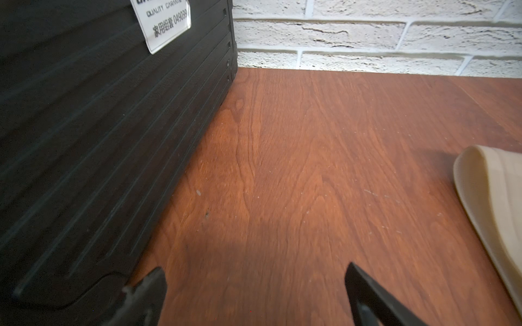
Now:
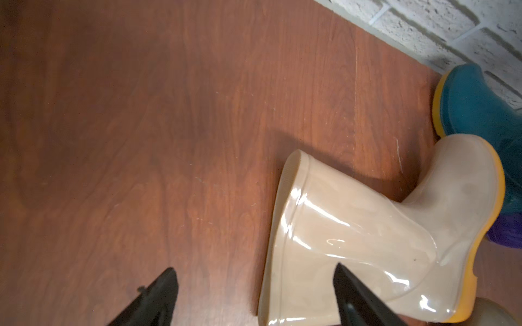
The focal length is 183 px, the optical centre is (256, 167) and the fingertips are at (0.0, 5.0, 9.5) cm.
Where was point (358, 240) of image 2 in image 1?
out of view
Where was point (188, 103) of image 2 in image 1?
[336, 141]
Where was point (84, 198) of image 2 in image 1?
[284, 206]
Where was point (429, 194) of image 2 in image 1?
out of view
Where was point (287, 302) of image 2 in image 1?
out of view
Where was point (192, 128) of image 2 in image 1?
[346, 155]
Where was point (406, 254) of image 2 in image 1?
out of view
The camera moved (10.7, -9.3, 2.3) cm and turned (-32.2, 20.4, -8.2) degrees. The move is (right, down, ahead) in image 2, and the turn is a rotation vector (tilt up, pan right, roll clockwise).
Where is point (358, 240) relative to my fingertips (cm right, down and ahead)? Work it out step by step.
Match in image 1: out of view, so can't triangulate
Depth ≈ 19.3 cm
Right of the camera ≈ 10.8 cm
Down from the camera ≈ 7.2 cm
From the fingertips = (right, down, depth) - fingertips = (10.8, 7.2, 19.3) - (0.0, 5.0, 9.5) = (10.8, 2.2, 9.8) cm
Between the fingers? no
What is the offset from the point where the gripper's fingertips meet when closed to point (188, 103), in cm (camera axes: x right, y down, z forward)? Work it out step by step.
Match in image 1: (336, 141)
Lens distortion: small
With the camera's turn undone = (336, 141) rotated by (32.2, -20.4, 8.2) degrees = (287, 32)
Parallax in x = 287 - 188 = 99 px
Pixels from centre = 287 - 256 = 31 px
Depth = (focal length × move right - pixels from centre × move ahead) / parallax = (183 × 10.7 - 31 × 2.3) / 99 = (1958.1 - 71.3) / 99 = 1886.8 / 99 = 19.1 cm
Right of the camera ≈ -7.2 cm
Down from the camera ≈ -6.3 cm
From the fingertips = (right, down, depth) - fingertips = (-7.2, -6.3, 19.1) - (0.0, 5.0, 9.5) = (-7.2, -11.3, 9.6) cm
Between the fingers? no
